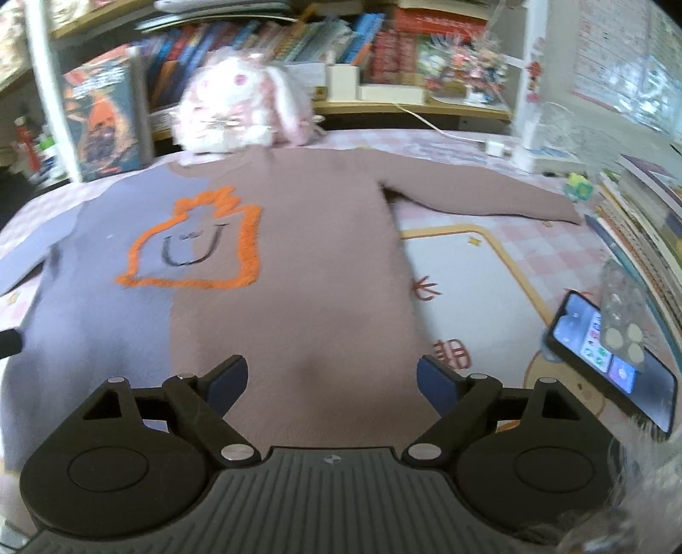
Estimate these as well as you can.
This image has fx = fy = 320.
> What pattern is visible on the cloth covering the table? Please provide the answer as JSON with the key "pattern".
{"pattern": "checkered"}
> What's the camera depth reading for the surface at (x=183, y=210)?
13.0 in
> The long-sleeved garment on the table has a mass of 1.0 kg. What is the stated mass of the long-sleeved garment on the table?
The stated mass of the long-sleeved garment is 1.0 kg.
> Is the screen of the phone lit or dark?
The screen of the phone is lit.
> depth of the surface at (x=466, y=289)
9.7 in
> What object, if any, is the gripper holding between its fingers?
The gripper is not holding any object between its fingers.
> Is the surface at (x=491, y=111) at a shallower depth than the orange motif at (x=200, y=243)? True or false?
false
